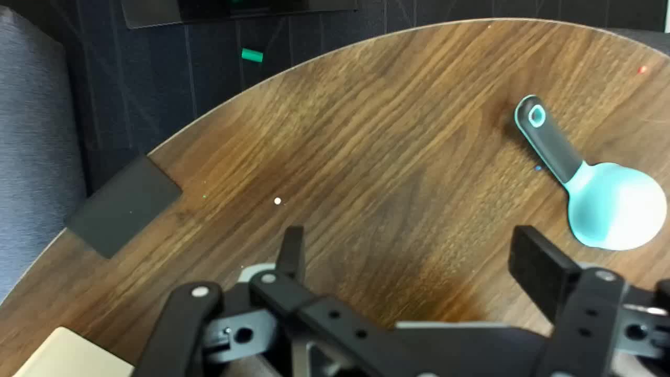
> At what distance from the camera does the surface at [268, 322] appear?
Maybe 10.8 centimeters.
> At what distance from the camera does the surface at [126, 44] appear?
Maybe 106.7 centimeters.
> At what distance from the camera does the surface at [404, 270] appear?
Maybe 25.4 centimeters.
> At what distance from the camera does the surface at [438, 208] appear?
Maybe 25.2 centimeters.
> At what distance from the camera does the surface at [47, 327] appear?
Maybe 19.6 centimeters.
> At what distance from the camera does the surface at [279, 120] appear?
Maybe 21.2 centimeters.
